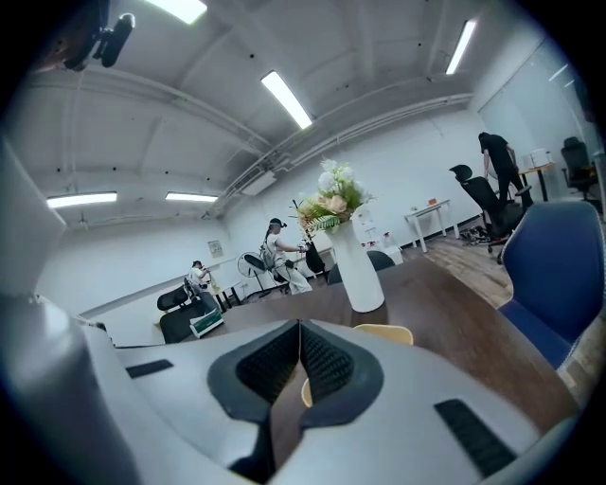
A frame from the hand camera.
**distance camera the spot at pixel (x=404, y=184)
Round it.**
2.5 m

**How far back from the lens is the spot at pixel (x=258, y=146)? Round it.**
2.8 m

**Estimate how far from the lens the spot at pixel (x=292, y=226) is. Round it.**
3.7 m

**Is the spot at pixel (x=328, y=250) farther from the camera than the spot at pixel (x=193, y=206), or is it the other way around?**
the spot at pixel (x=193, y=206)

